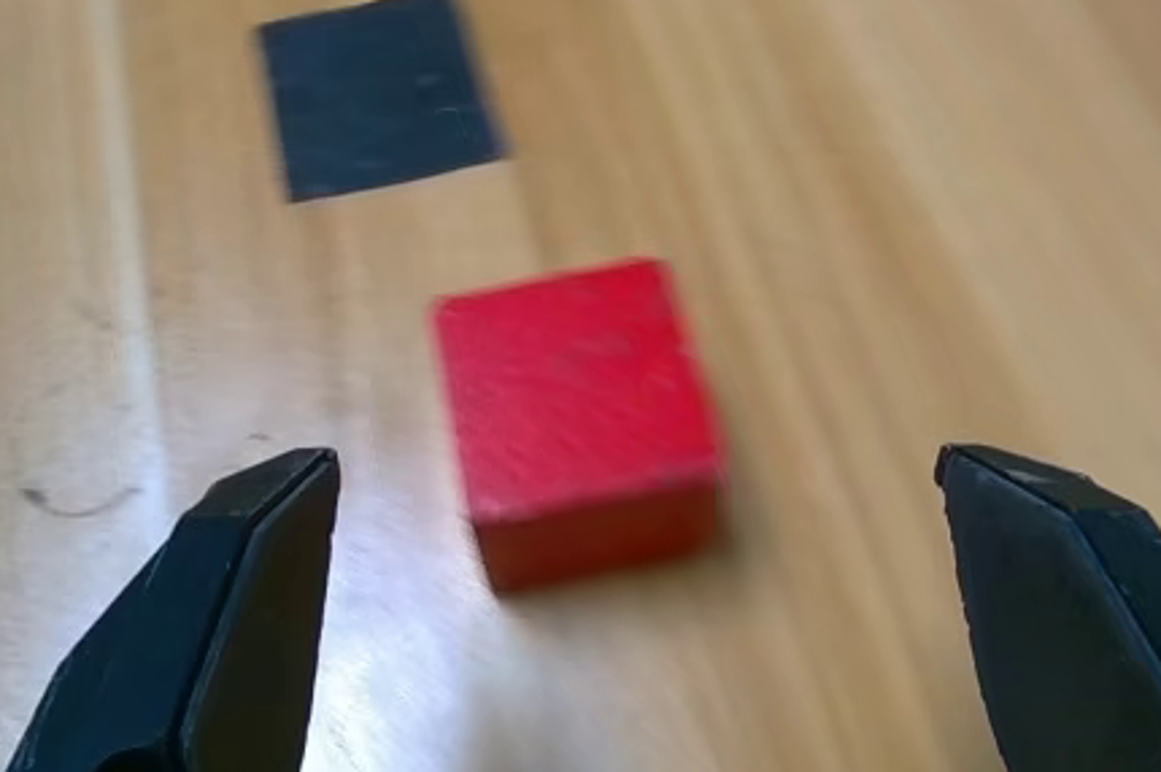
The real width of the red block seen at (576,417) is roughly 1.6 in.
